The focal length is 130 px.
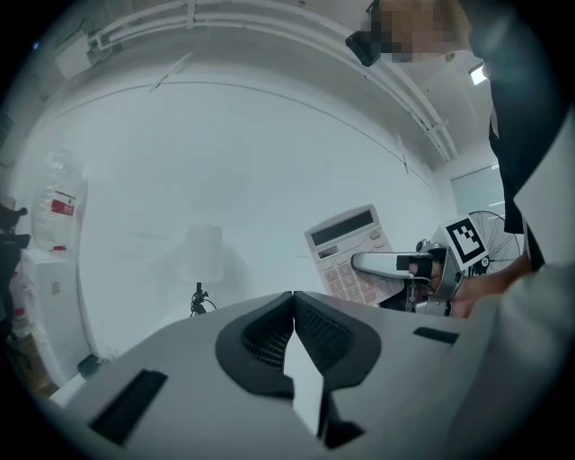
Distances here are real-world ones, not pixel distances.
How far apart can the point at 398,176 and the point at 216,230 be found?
1595 millimetres

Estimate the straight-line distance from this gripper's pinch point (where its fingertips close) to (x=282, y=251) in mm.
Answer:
515

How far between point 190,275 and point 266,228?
36.0 cm

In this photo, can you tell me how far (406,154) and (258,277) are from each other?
2203 mm

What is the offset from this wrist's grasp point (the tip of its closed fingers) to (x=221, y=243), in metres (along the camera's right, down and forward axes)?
(-0.239, -0.002, 0.322)

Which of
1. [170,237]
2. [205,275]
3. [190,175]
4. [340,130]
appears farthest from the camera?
[340,130]

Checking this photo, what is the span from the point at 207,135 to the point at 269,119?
38.6 cm

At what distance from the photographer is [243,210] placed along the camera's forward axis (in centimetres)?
58.8

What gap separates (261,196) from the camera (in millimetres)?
627

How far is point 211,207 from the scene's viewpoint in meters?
0.543

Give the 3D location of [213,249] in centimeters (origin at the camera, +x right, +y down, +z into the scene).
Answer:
(-23.9, 6.7, 39.2)

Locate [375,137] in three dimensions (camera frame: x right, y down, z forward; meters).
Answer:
(0.885, -0.924, 1.095)

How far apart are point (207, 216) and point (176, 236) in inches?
6.38

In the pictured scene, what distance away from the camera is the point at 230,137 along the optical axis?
0.615 metres

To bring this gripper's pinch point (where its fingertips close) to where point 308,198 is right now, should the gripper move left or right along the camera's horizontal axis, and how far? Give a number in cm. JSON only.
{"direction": "right", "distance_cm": 9.5}

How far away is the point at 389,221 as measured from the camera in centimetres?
92.3

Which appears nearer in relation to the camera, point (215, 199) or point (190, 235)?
point (190, 235)

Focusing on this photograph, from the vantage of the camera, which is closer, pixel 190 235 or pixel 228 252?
pixel 190 235

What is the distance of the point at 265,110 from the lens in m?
0.712

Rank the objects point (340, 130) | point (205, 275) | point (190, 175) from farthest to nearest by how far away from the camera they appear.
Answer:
1. point (340, 130)
2. point (190, 175)
3. point (205, 275)

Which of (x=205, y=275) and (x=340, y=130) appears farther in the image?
(x=340, y=130)

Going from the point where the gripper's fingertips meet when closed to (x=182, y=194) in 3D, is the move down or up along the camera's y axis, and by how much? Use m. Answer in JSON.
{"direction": "up", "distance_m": 0.204}

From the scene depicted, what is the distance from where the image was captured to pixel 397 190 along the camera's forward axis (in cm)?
104.6

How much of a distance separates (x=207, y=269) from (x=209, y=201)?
0.323 m

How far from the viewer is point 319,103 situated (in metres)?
0.901

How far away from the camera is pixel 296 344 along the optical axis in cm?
54.7

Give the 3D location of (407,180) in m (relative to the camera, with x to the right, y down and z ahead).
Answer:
(1.307, -0.532, 1.174)
